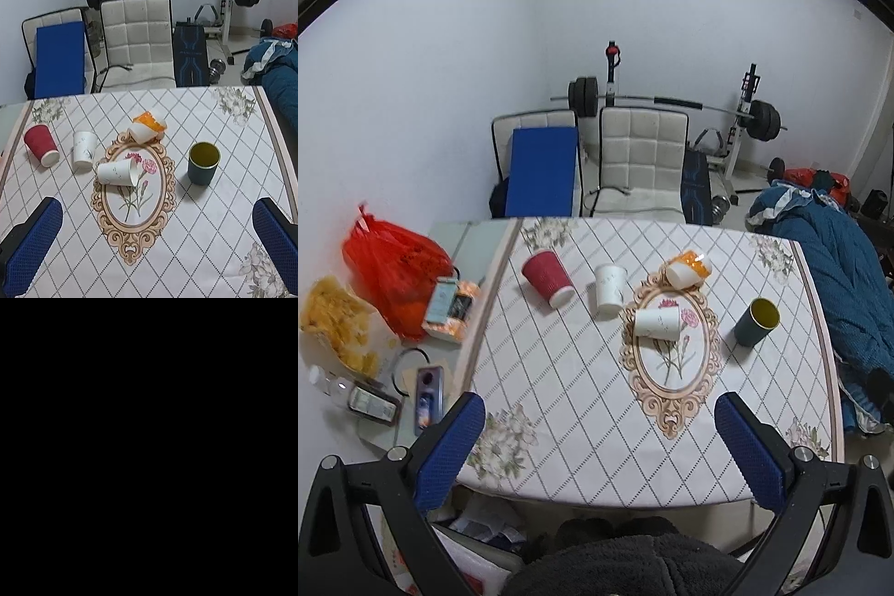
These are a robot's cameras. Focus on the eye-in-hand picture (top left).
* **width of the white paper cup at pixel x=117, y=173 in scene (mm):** 64
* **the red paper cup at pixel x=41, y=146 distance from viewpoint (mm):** 614
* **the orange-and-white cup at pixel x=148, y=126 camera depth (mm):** 637
